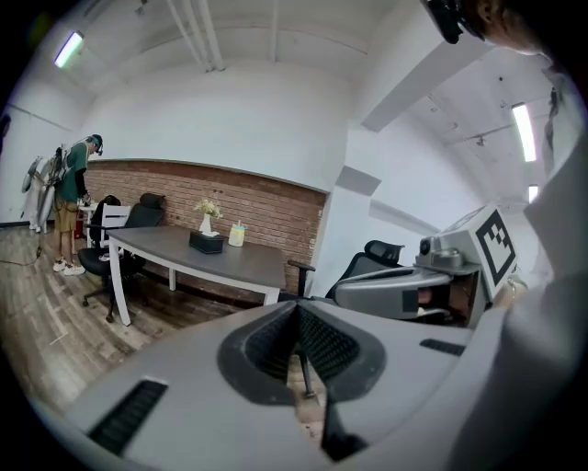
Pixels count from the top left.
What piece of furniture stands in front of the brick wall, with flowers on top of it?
A table
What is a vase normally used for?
Holding flowers
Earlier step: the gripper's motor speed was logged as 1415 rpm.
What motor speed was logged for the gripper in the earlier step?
1415 rpm
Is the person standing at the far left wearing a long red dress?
No, they are wearing a green top and tan shorts.
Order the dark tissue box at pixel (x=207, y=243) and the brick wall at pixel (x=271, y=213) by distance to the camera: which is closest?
The dark tissue box.
